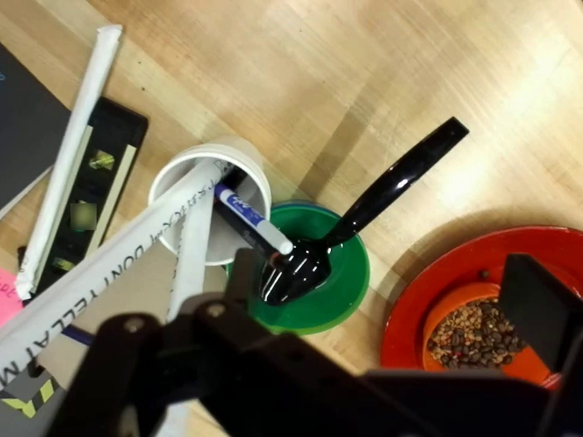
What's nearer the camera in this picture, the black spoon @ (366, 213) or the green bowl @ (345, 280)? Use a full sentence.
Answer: Of the black spoon @ (366, 213) and the green bowl @ (345, 280), nearest the camera position is the black spoon.
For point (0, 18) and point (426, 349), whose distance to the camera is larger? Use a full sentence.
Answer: Depth comparison of point (0, 18) and point (426, 349): the farther is point (426, 349).
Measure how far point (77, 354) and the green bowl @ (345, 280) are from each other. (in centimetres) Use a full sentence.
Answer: A straight line from point (77, 354) to the green bowl @ (345, 280) would be 28.2 cm long.
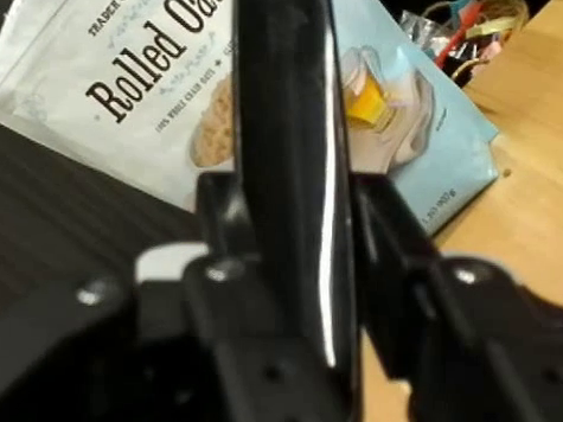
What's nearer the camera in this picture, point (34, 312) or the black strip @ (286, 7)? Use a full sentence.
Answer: Of point (34, 312) and the black strip @ (286, 7), nearest the camera position is point (34, 312).
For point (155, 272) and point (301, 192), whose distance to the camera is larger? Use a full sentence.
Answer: Depth comparison of point (155, 272) and point (301, 192): the farther is point (301, 192).
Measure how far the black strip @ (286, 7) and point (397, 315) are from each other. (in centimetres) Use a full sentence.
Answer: A straight line from the black strip @ (286, 7) to point (397, 315) would be 6.9 cm long.
